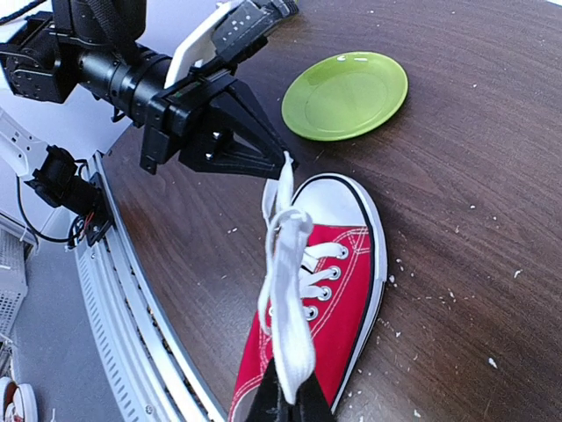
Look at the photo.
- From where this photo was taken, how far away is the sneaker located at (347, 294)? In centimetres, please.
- It's roughly 19 centimetres from the lens.
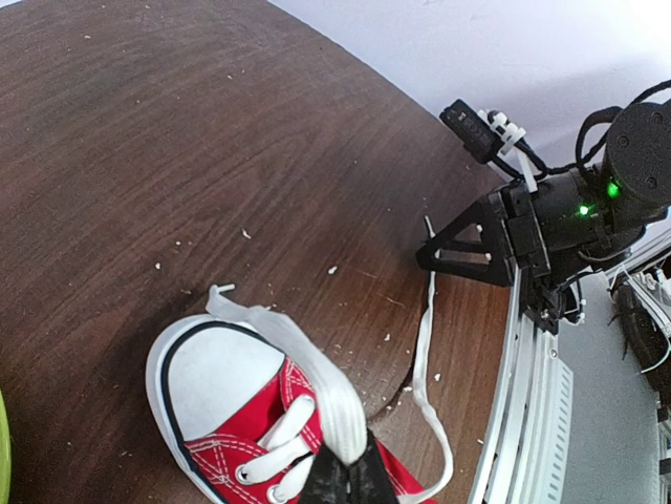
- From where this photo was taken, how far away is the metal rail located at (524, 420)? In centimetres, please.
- It's roughly 28 centimetres from the lens.
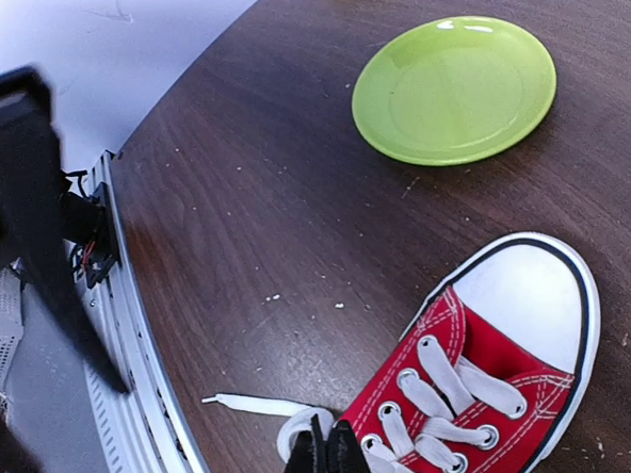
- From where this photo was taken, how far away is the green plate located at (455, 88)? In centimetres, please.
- It's roughly 23 centimetres from the lens.
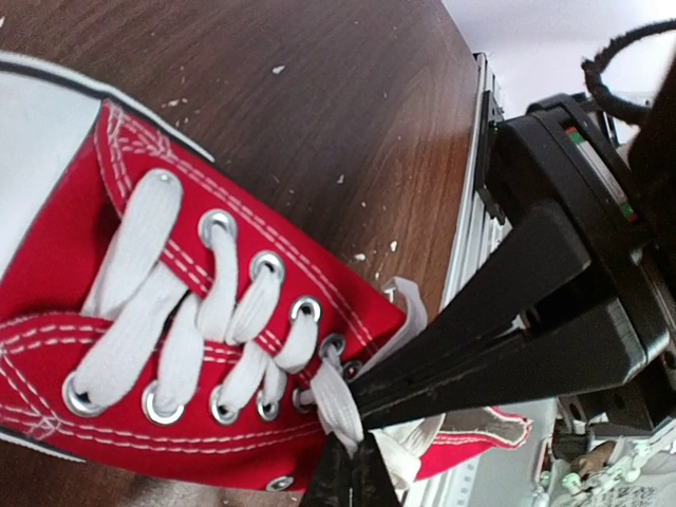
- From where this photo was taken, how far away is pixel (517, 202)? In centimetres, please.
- It's roughly 10 centimetres from the lens.
